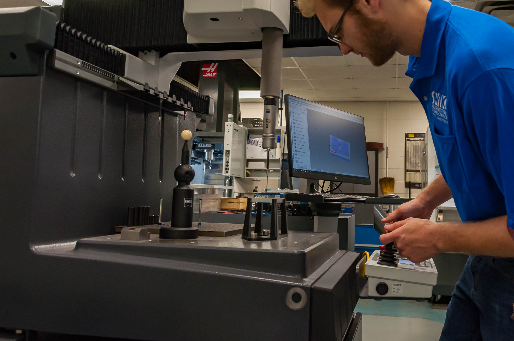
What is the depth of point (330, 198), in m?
1.291
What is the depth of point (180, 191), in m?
0.695
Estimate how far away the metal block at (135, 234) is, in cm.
63.6
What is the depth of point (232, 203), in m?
2.191
